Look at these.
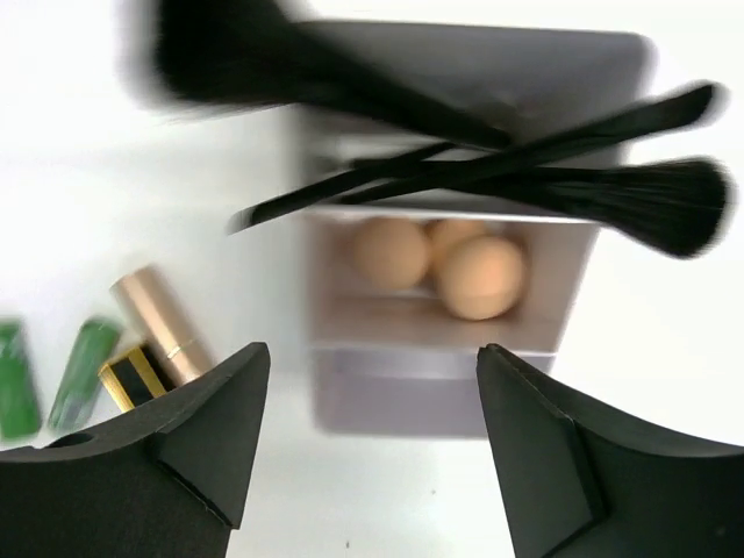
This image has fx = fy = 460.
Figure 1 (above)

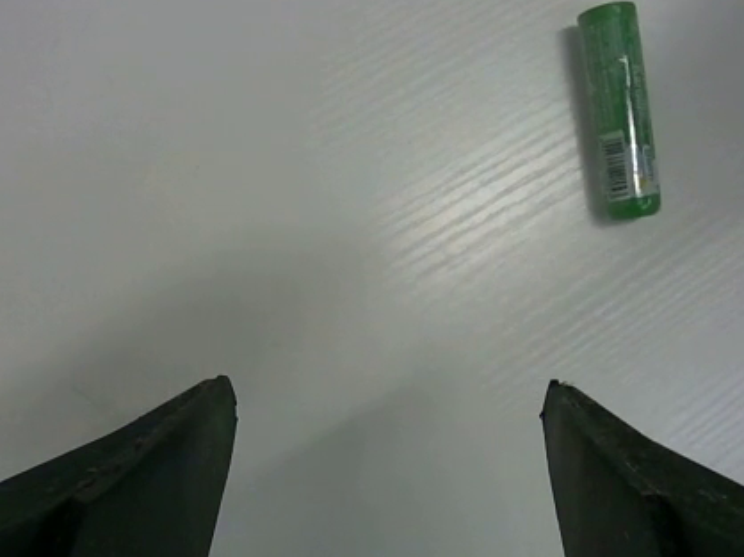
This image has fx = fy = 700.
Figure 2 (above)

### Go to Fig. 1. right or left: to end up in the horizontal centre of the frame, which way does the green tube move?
right

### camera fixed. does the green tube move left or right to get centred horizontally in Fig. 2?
left

